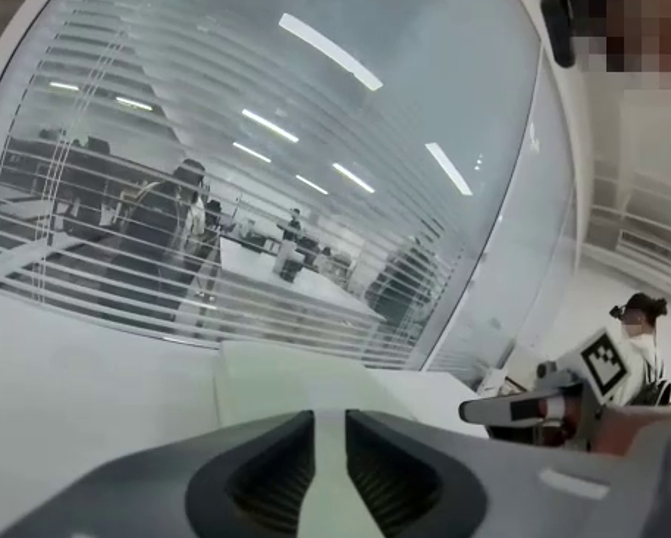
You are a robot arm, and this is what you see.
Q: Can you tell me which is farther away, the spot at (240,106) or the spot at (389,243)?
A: spot at (389,243)
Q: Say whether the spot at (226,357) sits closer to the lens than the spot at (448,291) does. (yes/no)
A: yes
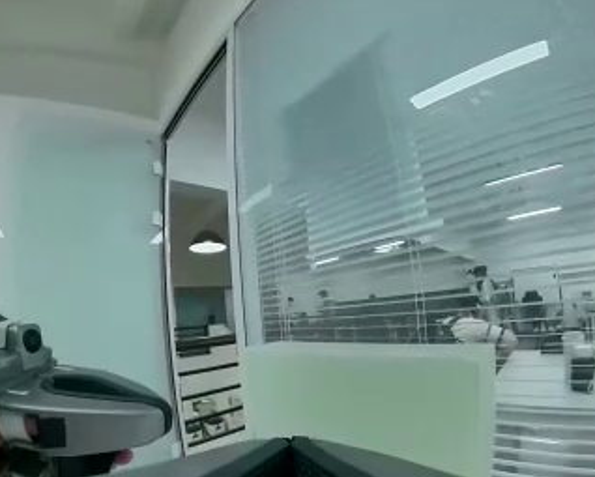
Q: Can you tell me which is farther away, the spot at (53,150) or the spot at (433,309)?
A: spot at (53,150)
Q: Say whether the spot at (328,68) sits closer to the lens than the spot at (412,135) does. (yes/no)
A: no
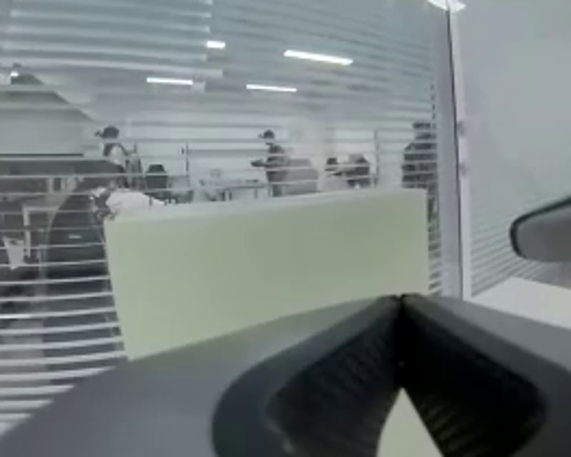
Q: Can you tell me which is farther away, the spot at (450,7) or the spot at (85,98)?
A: spot at (450,7)
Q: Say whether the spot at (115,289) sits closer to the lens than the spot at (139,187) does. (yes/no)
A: yes
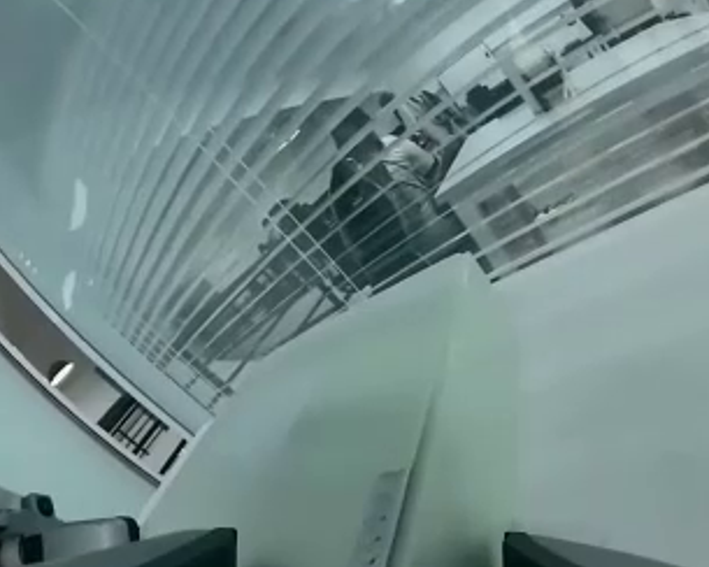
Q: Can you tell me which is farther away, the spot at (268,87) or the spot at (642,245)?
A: spot at (268,87)
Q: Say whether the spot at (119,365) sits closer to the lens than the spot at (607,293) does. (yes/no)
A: no
